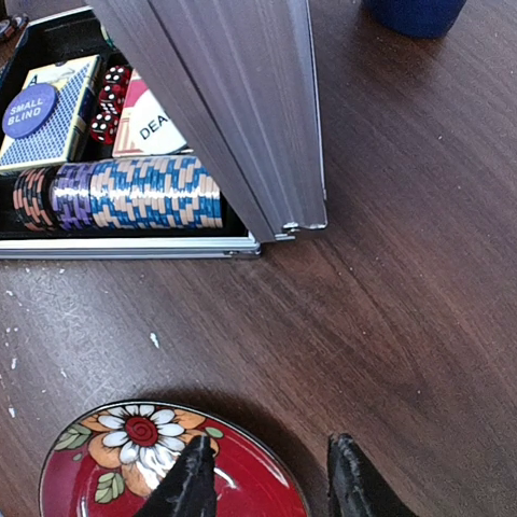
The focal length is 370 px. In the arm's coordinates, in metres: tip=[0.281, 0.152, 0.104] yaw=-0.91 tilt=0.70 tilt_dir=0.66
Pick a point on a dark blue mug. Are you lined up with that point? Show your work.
Dark blue mug: at (417, 18)
Going straight down, the gripper lands at: (272, 409)
Offset right in the picture ≈ 0.118 m
Offset up in the picture ≈ 0.259 m
Picture right, in the arm's axes = (cos(yaw), sin(yaw)) = (cos(-0.91), sin(-0.91)) = (0.614, -0.790)
Picture up, in the arm's axes = (-sin(yaw), cos(yaw)) = (0.790, 0.614)
Move = offset right × picture right + offset up × picture up = 0.118 × (0.614, -0.790) + 0.259 × (0.790, 0.614) = (0.277, 0.066) m
Target = tip + move = (0.281, 0.152) + (0.277, 0.066) = (0.558, 0.218) m
Distance to move = √(0.277² + 0.066²) = 0.285 m
Lined up (within 0.02 m)? 0.285 ≥ 0.02, so no
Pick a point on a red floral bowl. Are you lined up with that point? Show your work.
Red floral bowl: at (111, 458)
Going straight down, the gripper lands at: (272, 409)
Offset right in the picture ≈ -0.089 m
Offset up in the picture ≈ -0.032 m
Picture right, in the arm's axes = (cos(yaw), sin(yaw)) = (cos(-0.91), sin(-0.91)) = (0.614, -0.790)
Picture up, in the arm's axes = (-sin(yaw), cos(yaw)) = (0.790, 0.614)
Move = offset right × picture right + offset up × picture up = -0.089 × (0.614, -0.790) + (-0.032) × (0.790, 0.614) = (-0.080, 0.051) m
Target = tip + move = (0.281, 0.152) + (-0.080, 0.051) = (0.201, 0.203) m
Distance to move = √((-0.080)² + 0.051²) = 0.095 m
Lined up (within 0.02 m)? 0.095 ≥ 0.02, so no
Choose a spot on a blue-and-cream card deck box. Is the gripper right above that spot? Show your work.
Blue-and-cream card deck box: at (53, 144)
Going straight down, the gripper lands at: (272, 409)
Offset right in the picture ≈ -0.135 m
Offset up in the picture ≈ 0.153 m
Picture right, in the arm's axes = (cos(yaw), sin(yaw)) = (cos(-0.91), sin(-0.91)) = (0.614, -0.790)
Picture up, in the arm's axes = (-sin(yaw), cos(yaw)) = (0.790, 0.614)
Move = offset right × picture right + offset up × picture up = -0.135 × (0.614, -0.790) + 0.153 × (0.790, 0.614) = (0.038, 0.201) m
Target = tip + move = (0.281, 0.152) + (0.038, 0.201) = (0.319, 0.353) m
Distance to move = √(0.038² + 0.201²) = 0.205 m
Lined up (within 0.02 m)? 0.205 ≥ 0.02, so no
